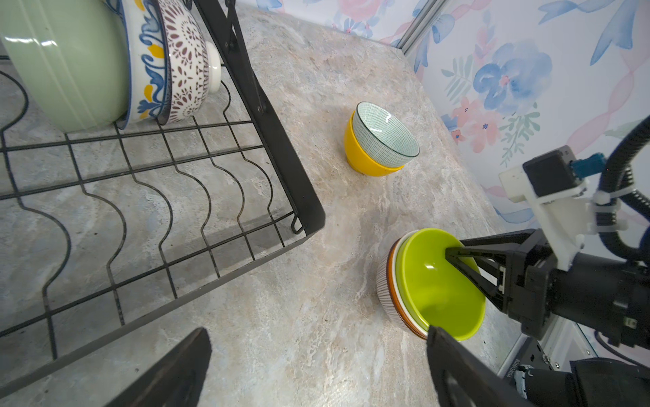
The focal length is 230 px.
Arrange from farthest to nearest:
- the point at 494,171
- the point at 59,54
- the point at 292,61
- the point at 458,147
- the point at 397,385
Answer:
the point at 458,147 → the point at 494,171 → the point at 292,61 → the point at 397,385 → the point at 59,54

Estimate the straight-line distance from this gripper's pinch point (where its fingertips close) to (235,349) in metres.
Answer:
0.156

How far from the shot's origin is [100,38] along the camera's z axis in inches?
6.26

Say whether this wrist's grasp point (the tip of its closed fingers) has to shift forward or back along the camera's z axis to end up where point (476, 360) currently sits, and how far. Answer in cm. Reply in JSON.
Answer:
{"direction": "back", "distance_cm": 2.3}

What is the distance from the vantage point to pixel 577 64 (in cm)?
43.5

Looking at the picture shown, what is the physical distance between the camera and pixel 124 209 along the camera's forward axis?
0.207 meters

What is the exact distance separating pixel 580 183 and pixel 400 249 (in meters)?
0.152

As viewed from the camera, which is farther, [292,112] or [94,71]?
[292,112]

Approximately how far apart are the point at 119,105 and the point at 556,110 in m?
0.715

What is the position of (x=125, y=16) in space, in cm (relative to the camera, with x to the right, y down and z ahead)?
(-13.4, -12.3, 15.6)

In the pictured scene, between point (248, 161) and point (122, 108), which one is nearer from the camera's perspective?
point (122, 108)

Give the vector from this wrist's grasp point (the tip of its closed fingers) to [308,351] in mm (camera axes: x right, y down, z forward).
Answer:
(-12, 91, 142)

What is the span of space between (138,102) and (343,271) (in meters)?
0.259

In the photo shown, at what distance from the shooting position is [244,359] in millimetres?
210

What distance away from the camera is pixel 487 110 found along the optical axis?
0.558 metres

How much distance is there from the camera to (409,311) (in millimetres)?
229

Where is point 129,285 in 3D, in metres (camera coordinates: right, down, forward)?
(-0.160, 0.061, 0.190)

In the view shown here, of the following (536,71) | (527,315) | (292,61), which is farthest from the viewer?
(536,71)

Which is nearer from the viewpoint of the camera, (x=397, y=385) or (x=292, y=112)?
(x=397, y=385)

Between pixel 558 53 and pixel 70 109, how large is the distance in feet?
2.436

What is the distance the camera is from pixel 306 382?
0.742 ft

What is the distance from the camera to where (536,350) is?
390mm

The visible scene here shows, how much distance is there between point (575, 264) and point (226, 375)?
1.050 ft

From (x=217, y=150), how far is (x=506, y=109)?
63.3 centimetres

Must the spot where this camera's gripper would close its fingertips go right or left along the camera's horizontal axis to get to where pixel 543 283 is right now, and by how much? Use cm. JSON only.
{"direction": "right", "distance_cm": 19.3}

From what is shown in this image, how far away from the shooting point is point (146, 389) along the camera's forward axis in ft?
0.206

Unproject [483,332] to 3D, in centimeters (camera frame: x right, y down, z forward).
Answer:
(26.1, 18.6, 36.1)
